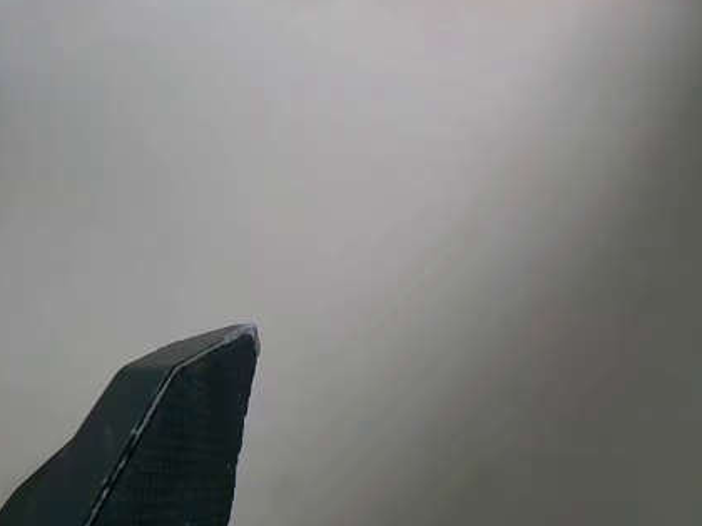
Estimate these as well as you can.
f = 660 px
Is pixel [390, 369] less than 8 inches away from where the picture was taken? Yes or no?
Yes

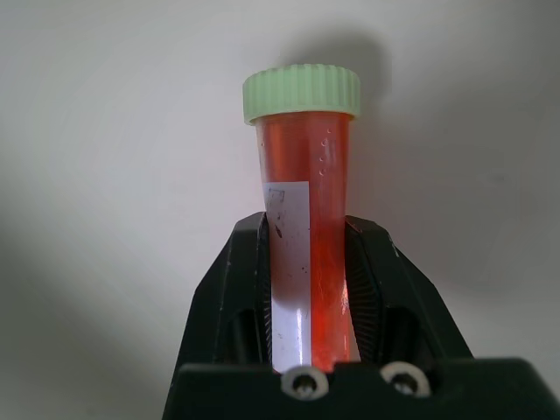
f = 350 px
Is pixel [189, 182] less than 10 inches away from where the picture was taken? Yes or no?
Yes

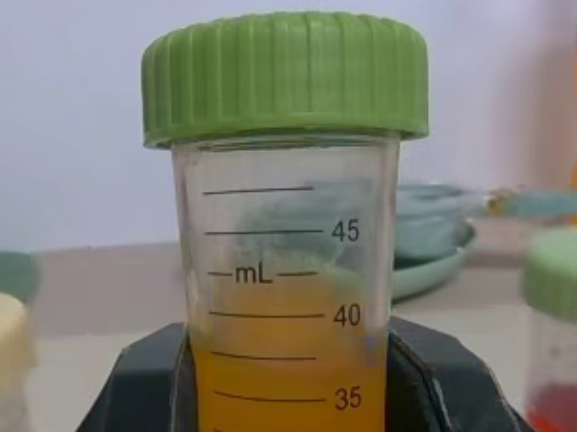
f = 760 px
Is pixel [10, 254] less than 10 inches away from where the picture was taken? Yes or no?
No

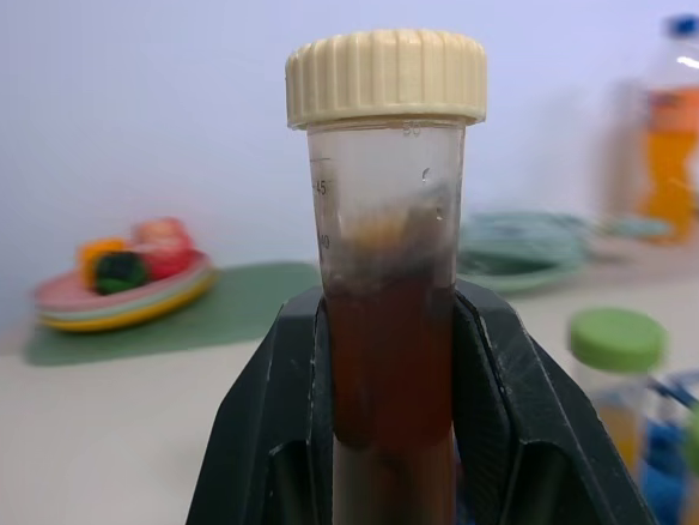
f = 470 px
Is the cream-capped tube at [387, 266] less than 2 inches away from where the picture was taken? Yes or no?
No

